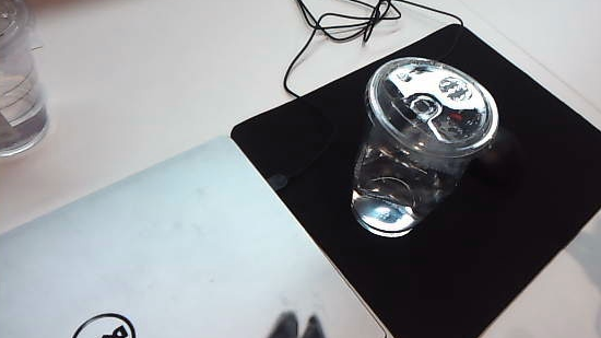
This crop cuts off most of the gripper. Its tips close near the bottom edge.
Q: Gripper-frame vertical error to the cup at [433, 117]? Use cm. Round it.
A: down by 8 cm
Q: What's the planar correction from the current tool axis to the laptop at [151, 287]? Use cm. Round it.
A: left by 14 cm, down by 20 cm
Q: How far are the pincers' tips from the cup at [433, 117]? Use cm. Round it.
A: ~26 cm
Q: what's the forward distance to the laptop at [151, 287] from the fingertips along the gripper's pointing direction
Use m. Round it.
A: ~0.20 m
